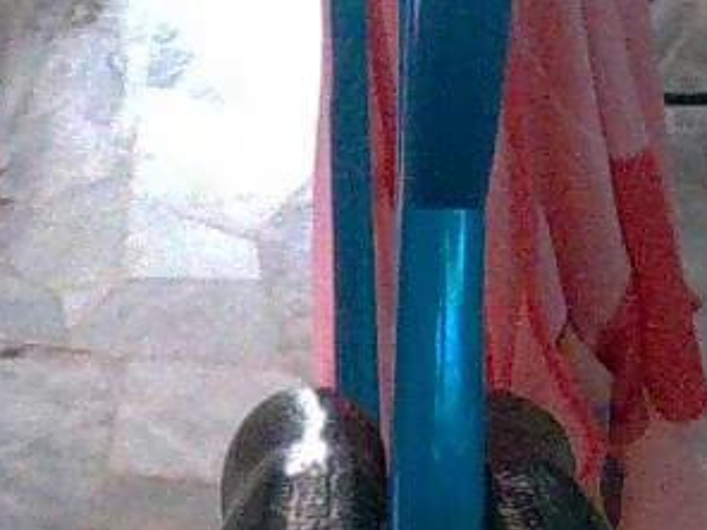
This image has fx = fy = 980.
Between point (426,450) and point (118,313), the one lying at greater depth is point (118,313).
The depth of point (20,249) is 46.6 in.
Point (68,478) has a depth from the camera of 36.6 in.
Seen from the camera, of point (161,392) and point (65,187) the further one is point (65,187).
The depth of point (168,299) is 43.1 in.
